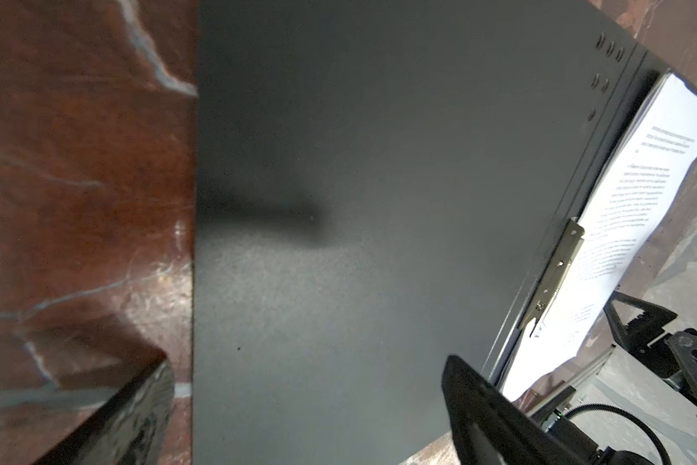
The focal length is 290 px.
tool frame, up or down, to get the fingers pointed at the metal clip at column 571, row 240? down
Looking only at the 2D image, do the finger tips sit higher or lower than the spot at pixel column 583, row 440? higher
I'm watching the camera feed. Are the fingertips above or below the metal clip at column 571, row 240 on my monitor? below
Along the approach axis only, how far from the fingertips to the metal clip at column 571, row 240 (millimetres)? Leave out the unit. 123
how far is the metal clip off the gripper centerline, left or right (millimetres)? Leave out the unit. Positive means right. +207
